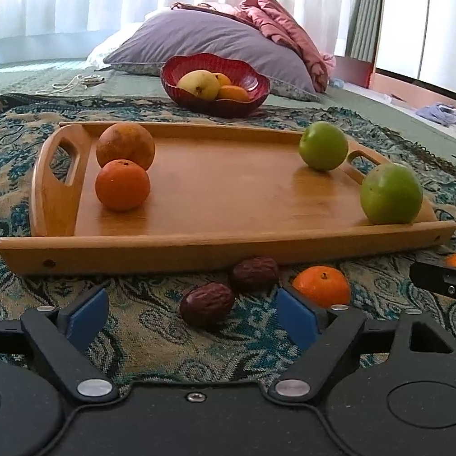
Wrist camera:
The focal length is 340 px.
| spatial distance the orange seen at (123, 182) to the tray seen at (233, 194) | 10.6 centimetres. |
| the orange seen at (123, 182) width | 4.0 centimetres. |
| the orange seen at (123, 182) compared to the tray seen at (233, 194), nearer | The orange. |
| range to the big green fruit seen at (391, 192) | 24.3 centimetres. |
